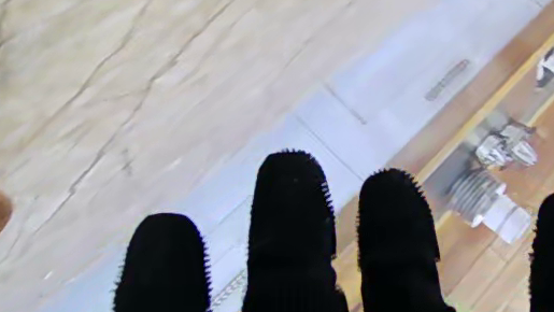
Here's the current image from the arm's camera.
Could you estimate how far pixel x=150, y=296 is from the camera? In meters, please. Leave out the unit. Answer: 0.132
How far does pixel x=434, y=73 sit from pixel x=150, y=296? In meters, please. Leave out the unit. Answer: 0.601
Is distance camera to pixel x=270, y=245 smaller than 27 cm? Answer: Yes
